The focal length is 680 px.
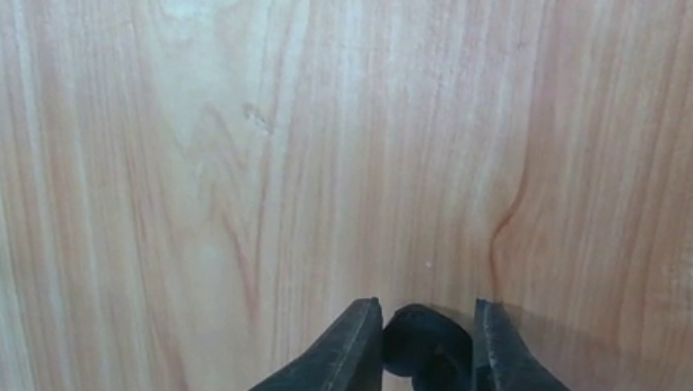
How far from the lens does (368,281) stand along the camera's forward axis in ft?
0.527

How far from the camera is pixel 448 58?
138mm

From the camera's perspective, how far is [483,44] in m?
0.134

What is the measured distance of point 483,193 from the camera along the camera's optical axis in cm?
14.2

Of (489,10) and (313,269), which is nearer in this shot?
(489,10)

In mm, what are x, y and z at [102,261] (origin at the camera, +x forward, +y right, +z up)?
(198, -67, -19)

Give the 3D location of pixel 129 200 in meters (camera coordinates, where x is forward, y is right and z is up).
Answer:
(0.187, -0.056, -0.002)

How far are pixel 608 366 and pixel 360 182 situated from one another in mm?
69

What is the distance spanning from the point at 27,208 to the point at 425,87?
12.6 centimetres

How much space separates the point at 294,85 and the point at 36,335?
0.124 metres

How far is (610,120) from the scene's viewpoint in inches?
4.97

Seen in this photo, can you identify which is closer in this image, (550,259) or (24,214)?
(550,259)

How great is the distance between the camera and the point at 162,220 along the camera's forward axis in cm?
18.4

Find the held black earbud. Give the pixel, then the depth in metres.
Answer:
(426,349), 0.147 metres

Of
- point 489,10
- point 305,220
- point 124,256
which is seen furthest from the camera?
point 124,256

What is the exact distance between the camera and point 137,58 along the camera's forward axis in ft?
0.571

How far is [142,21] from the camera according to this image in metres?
0.171

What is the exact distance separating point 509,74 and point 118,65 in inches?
3.87
